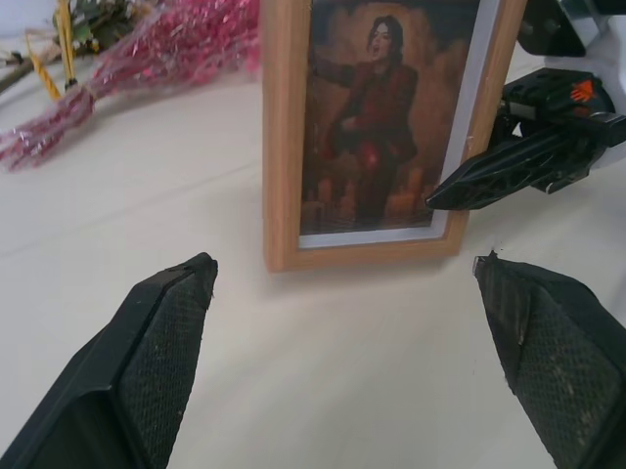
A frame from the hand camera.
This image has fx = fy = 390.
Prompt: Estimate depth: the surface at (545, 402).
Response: 0.073 m

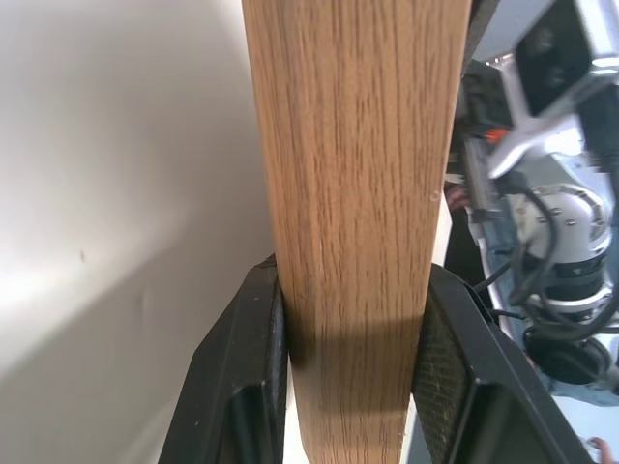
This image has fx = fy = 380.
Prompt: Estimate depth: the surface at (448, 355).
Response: 0.061 m

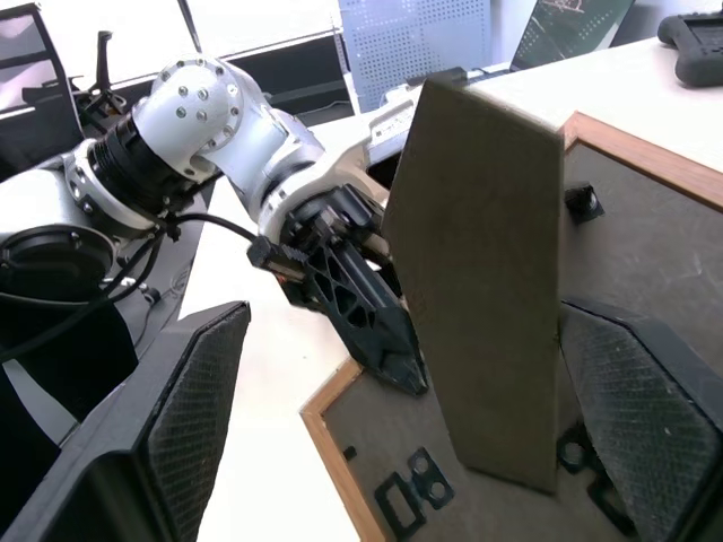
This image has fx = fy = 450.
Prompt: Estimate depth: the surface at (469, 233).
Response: 0.100 m

